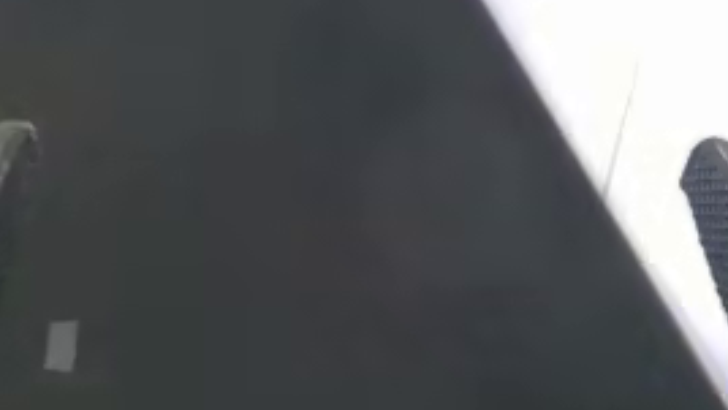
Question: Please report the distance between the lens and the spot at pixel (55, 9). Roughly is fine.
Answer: ~0.65 metres

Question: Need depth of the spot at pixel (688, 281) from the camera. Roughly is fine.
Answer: ~0.45 metres

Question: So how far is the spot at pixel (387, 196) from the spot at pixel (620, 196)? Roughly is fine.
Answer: ~0.13 metres

